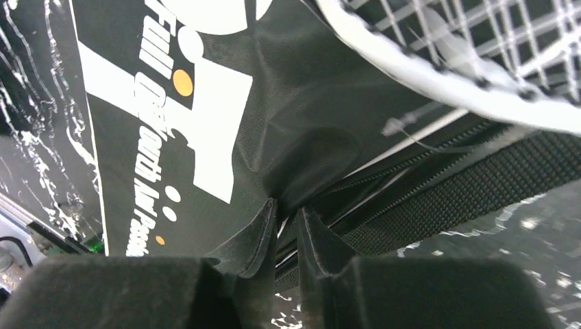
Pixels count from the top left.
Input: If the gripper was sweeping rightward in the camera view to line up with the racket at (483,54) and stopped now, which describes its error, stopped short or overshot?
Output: stopped short
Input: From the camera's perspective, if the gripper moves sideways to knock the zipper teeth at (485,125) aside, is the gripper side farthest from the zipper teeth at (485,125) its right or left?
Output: left
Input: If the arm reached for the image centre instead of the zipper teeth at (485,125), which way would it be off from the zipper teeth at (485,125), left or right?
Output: left
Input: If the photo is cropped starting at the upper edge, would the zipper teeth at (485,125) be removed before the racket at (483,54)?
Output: no
